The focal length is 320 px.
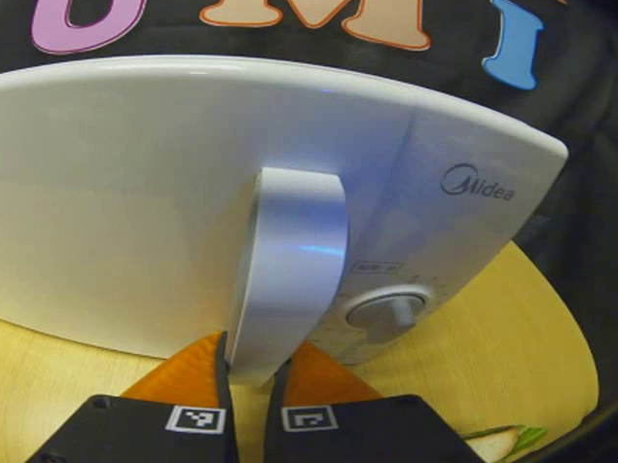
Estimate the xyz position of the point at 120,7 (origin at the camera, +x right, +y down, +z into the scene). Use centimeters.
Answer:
(-27.9, -42.0, 30.2)

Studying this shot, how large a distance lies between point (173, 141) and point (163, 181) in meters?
0.016

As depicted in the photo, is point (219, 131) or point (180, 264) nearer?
point (219, 131)

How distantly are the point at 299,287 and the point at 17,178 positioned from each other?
0.363ft

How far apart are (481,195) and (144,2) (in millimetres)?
540

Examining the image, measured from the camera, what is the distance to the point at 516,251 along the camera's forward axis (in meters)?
0.475

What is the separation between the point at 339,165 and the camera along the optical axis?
0.089 meters

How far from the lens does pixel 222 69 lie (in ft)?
0.217

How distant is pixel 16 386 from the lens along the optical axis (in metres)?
0.125

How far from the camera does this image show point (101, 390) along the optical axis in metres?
0.158

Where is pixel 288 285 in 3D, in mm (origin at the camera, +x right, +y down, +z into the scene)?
(-5, 16, 77)

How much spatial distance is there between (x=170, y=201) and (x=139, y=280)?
0.173ft

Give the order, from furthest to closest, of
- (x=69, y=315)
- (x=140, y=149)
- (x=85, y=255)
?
(x=69, y=315)
(x=85, y=255)
(x=140, y=149)

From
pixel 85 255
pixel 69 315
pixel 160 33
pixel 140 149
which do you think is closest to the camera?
pixel 140 149

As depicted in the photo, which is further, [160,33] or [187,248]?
[160,33]

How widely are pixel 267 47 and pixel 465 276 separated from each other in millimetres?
443

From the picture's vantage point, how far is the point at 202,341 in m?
0.127

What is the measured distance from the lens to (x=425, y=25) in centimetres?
36.5

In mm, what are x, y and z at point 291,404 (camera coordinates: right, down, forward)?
(-3, 65, 88)

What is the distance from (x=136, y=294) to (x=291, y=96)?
0.386 feet

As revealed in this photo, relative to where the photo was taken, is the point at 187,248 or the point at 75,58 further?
the point at 75,58

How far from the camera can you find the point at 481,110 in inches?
3.31

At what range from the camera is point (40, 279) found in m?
0.115
